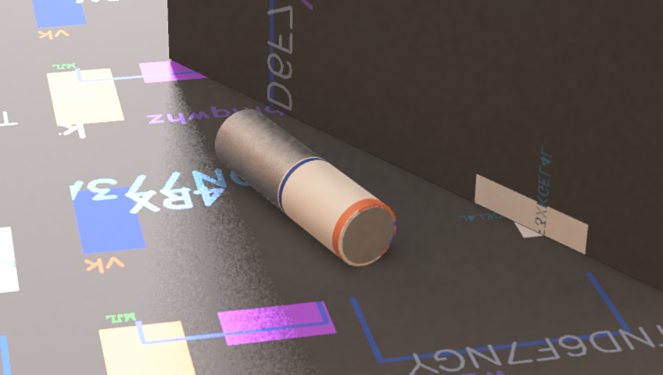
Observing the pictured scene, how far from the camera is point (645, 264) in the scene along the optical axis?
449mm

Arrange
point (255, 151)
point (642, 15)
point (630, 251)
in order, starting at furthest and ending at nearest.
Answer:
1. point (255, 151)
2. point (630, 251)
3. point (642, 15)

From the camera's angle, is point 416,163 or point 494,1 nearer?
point 494,1

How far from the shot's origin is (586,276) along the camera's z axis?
45.5 cm

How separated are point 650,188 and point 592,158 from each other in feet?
0.06

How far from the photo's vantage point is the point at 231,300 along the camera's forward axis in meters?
0.44

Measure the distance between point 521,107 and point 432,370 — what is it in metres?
0.08

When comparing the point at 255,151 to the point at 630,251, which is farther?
the point at 255,151

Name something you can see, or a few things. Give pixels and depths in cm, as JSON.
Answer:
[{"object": "battery", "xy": [306, 187], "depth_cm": 46.2}]

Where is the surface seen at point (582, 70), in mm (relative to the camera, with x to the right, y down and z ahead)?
(64, -30, 442)

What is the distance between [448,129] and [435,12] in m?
0.03

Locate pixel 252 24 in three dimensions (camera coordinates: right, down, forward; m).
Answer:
(-0.024, -0.050, 0.531)

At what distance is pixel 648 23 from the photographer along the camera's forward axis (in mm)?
422

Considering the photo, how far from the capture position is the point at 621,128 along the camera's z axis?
43.9 cm

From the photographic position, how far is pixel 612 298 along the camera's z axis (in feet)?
1.46

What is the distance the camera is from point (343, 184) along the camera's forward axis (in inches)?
18.04

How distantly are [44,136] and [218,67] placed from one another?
6.3 centimetres

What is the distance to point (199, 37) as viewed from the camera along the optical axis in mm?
552
